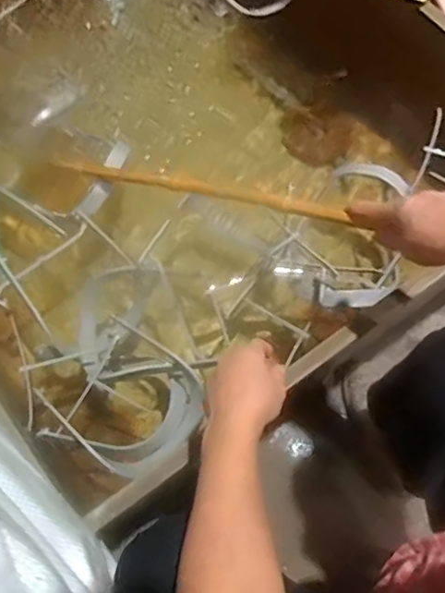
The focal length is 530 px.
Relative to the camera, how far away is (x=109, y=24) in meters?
0.964

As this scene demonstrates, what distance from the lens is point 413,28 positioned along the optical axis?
2.863ft

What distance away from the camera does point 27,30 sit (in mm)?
920

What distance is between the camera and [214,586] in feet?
1.030

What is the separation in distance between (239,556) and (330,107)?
31.05 inches

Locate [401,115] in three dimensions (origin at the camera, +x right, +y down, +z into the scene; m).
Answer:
(0.275, -0.266, 0.918)

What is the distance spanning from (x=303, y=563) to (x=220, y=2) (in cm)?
90.0

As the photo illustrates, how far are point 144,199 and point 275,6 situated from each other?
14.18 inches

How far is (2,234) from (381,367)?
67.9 cm

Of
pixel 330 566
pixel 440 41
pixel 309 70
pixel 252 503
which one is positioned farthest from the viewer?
pixel 309 70

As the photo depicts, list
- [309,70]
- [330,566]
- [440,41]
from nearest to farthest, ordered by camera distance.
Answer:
[330,566], [440,41], [309,70]

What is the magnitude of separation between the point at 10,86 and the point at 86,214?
271 mm

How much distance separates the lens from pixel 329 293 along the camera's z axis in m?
0.728

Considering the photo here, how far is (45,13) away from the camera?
3.104 ft

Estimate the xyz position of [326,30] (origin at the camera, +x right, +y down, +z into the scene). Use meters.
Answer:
(0.156, -0.396, 0.929)

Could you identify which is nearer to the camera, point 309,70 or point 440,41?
point 440,41

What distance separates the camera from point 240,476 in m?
0.388

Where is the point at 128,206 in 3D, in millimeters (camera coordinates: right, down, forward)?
(-169, -144, 964)

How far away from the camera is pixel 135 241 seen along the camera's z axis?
0.966 metres

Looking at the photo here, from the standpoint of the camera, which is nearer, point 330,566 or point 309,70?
point 330,566

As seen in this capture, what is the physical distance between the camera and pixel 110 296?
84.4cm

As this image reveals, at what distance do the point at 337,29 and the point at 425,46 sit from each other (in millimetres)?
138

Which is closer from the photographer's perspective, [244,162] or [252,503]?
[252,503]
